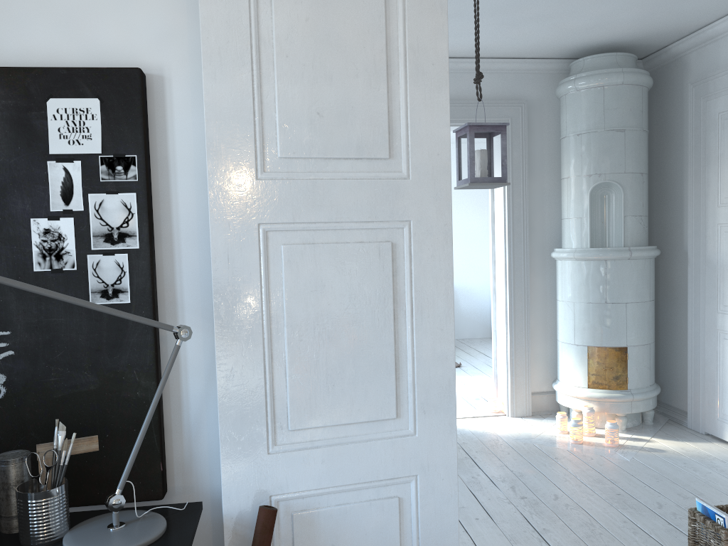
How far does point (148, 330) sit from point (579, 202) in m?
3.73

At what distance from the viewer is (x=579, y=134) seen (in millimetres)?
4604

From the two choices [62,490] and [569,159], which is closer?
[62,490]

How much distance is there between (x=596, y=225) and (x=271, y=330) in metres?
3.62

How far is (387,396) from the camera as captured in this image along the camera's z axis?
5.73ft

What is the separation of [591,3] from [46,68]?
3237 millimetres

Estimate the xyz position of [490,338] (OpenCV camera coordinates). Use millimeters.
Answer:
(1847, 778, 9175)

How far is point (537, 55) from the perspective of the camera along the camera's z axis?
4.78 metres

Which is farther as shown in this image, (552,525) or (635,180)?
(635,180)

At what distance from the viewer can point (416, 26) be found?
171 centimetres

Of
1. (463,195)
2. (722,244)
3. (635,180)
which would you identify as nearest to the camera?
(722,244)

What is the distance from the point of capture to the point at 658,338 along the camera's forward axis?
16.6ft

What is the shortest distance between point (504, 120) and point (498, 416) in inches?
92.6

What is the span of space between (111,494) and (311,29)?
1.25 meters

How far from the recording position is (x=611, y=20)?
4070mm

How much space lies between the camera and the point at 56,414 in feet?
5.51

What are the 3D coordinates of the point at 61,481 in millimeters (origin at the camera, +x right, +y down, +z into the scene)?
(-715, 466, 1490)

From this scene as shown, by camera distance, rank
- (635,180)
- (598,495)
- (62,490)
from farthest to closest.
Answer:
(635,180)
(598,495)
(62,490)

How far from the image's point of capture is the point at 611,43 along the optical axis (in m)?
4.54

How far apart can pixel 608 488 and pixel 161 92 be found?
3164 mm

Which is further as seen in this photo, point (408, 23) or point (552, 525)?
point (552, 525)

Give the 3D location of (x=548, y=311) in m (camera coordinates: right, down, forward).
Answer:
(1.49, 0.22, 5.10)

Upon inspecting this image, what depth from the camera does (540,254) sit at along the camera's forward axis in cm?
507
